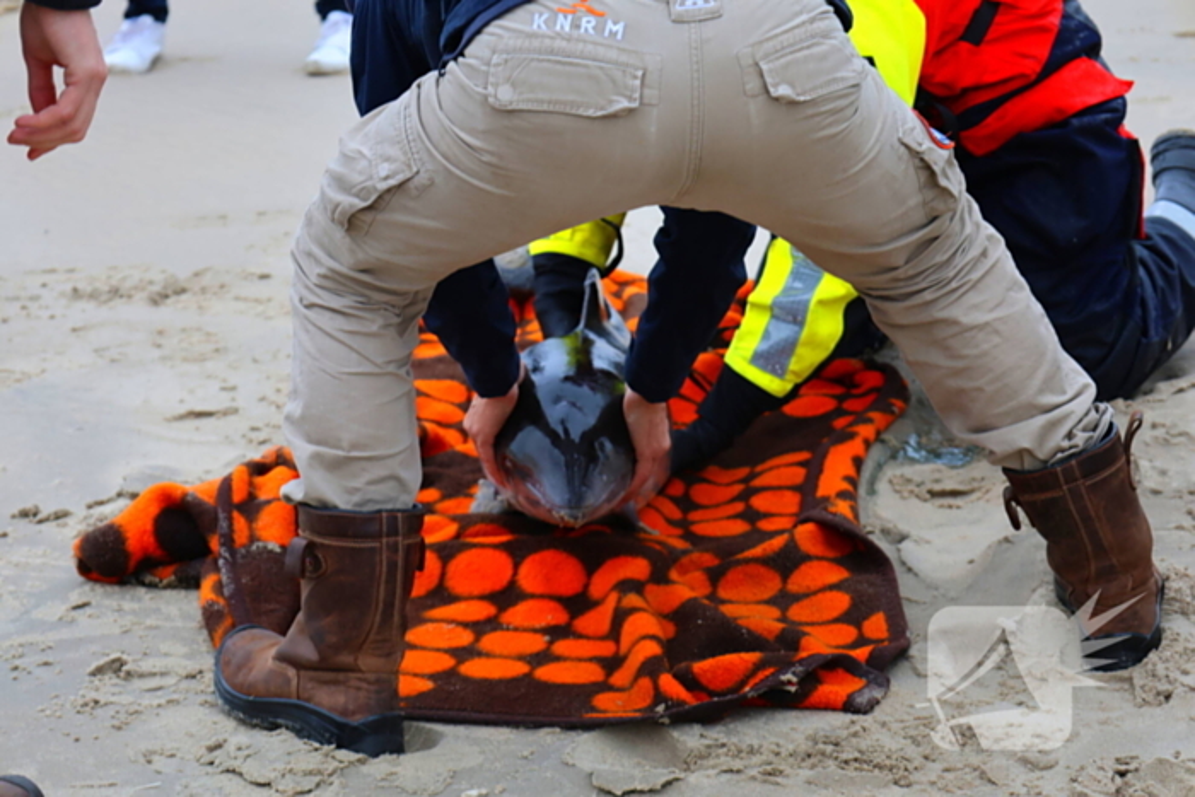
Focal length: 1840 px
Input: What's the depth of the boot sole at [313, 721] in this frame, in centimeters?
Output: 228.1 cm
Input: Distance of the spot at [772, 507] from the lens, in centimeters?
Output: 295.8 cm
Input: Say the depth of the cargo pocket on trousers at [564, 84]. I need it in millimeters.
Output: 2004 mm
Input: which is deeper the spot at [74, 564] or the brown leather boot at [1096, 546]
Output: the spot at [74, 564]
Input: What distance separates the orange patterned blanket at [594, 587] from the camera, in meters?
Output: 2.693 m
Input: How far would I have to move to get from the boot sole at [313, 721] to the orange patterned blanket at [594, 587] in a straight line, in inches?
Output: 21.8 in
